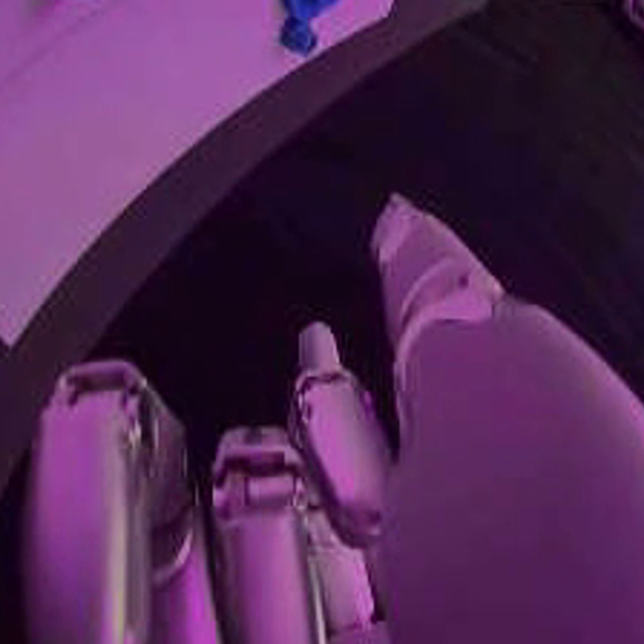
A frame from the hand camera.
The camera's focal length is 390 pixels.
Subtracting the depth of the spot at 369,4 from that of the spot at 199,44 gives -0.121 m.
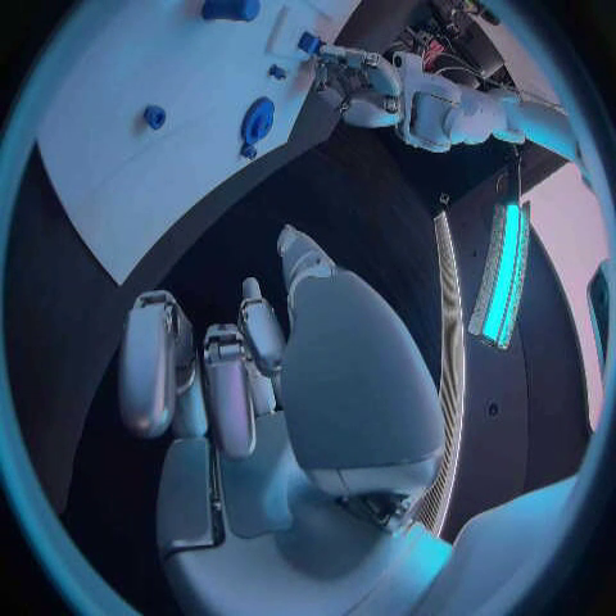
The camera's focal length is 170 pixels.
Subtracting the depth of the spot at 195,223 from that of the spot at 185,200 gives -0.071 m.
